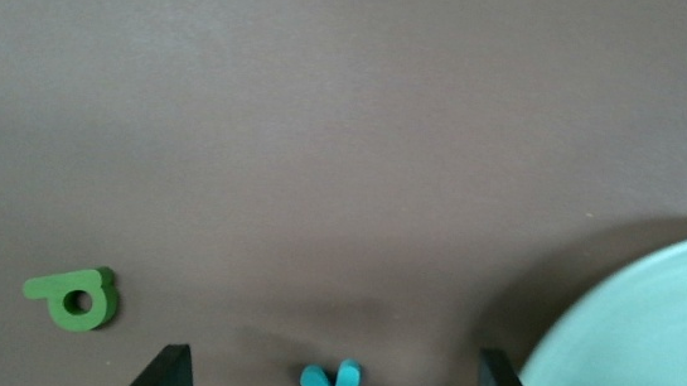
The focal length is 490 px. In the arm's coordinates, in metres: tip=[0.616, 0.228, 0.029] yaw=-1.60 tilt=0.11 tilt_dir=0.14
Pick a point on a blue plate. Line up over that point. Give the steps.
Blue plate: pixel (661, 353)
Spot straight below the gripper: (345, 329)
Gap right in the image ≈ 0.123 m
Gap up in the image ≈ -0.008 m
Image right, in the arm's axes = (cos(yaw), sin(yaw)) = (cos(-1.60), sin(-1.60)) = (-0.029, -1.000)
Image up, in the arm's axes = (-sin(yaw), cos(yaw)) = (1.000, -0.029)
Move = gap right × image right + gap up × image up = 0.123 × (-0.029, -1.000) + (-0.008) × (1.000, -0.029) = (-0.012, -0.123) m
New position = tip + move = (0.616, 0.228) + (-0.012, -0.123) = (0.604, 0.105) m
Length of the move = √((-0.012)² + (-0.123)²) = 0.124 m
Lined up before moving (within 0.02 m)? 0.124 ≥ 0.02, so no
